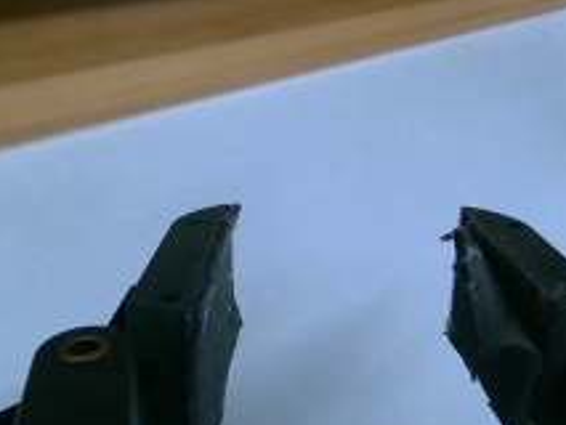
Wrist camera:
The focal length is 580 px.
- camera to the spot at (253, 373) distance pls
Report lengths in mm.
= 159
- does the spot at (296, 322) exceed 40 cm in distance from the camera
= no
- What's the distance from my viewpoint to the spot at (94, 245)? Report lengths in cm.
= 17.7
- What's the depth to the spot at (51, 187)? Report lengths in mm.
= 189
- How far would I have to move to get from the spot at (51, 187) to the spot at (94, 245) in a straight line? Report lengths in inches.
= 1.1
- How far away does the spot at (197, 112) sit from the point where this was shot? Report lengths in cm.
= 22.8
